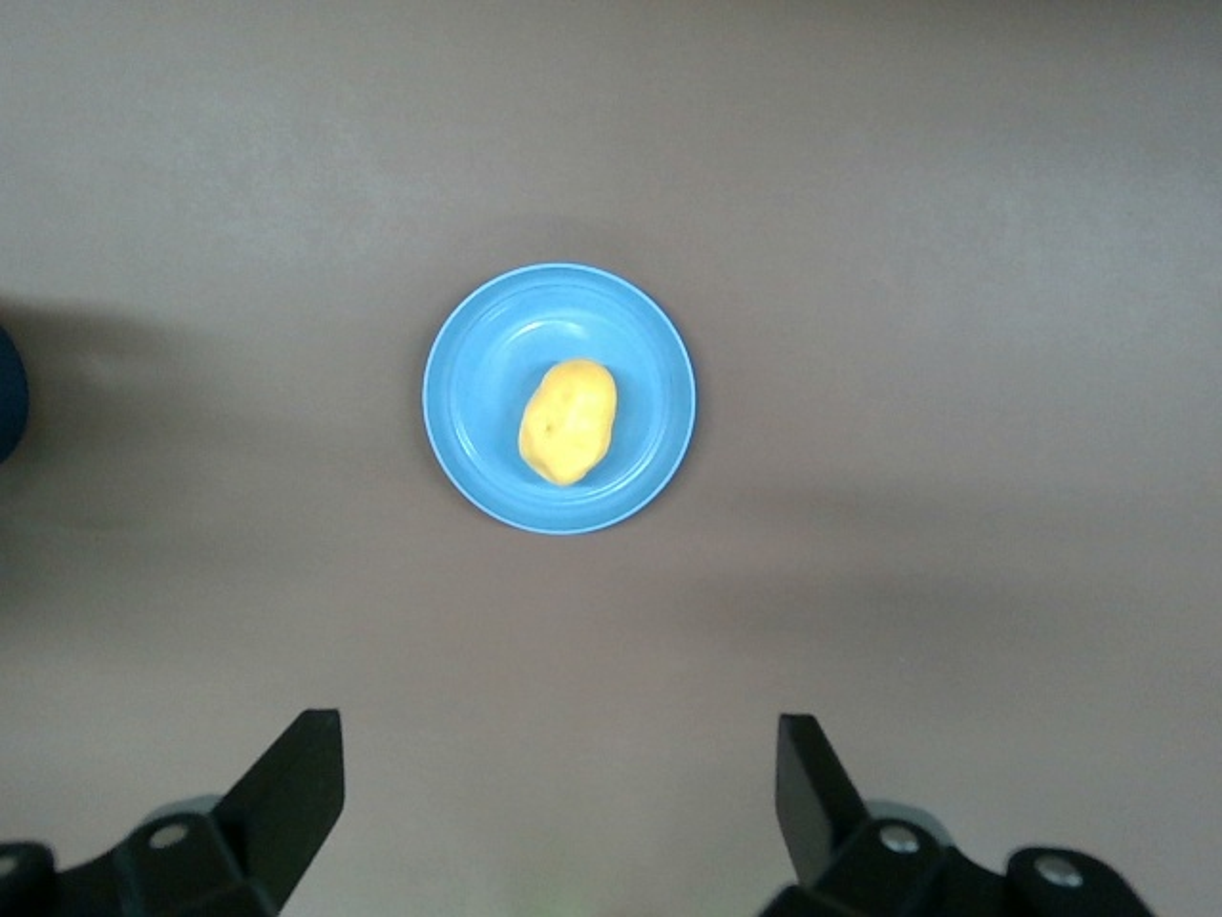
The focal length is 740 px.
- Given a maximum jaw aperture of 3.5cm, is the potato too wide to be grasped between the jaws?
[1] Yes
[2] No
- [1] Yes
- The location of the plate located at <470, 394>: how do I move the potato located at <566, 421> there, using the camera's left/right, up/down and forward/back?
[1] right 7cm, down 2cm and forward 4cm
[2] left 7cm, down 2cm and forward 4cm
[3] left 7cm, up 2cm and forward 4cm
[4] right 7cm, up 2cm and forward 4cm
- [3] left 7cm, up 2cm and forward 4cm
